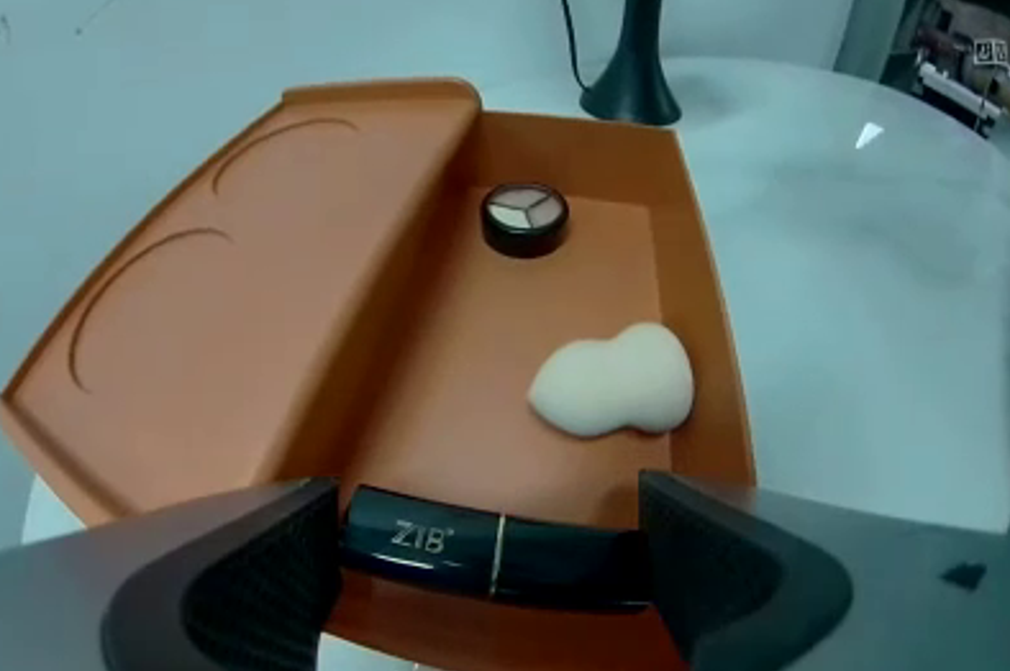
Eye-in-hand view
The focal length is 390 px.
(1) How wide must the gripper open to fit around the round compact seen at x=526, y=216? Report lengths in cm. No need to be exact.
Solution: I'd estimate 4 centimeters.
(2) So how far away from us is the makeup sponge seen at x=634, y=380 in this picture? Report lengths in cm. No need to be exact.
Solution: 14 centimeters.
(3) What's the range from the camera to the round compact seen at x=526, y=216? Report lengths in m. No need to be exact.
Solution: That's 0.21 meters.
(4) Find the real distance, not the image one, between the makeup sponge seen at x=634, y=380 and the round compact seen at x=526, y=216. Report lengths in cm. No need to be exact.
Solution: ~11 centimeters
